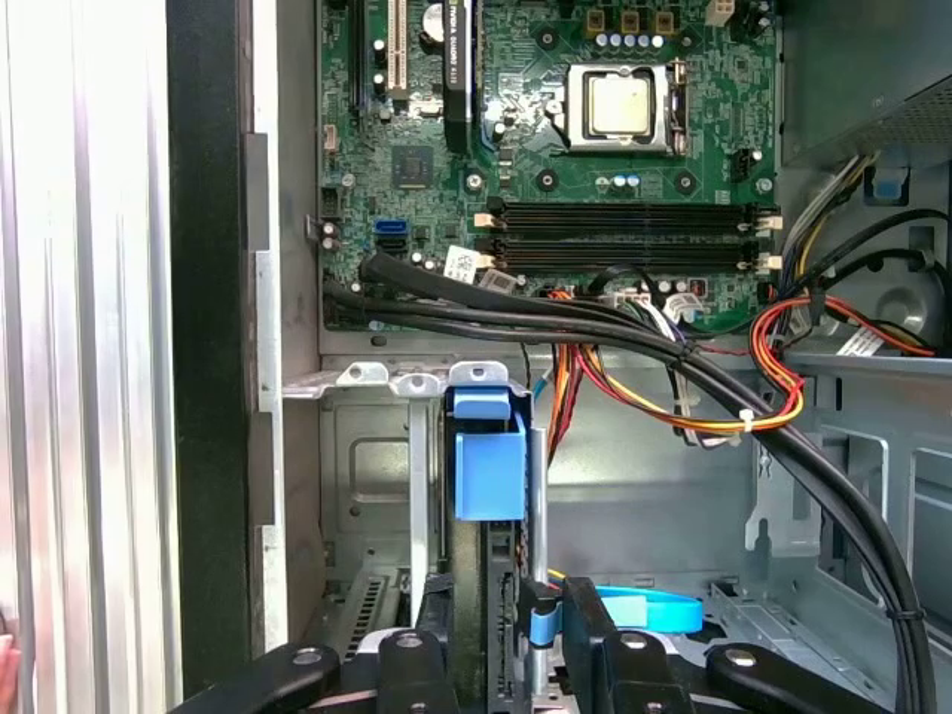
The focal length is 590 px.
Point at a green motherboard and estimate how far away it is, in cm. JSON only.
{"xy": [391, 170], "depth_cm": 31.0}
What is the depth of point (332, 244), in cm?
30.2
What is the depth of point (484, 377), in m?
0.175
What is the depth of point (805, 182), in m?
0.331
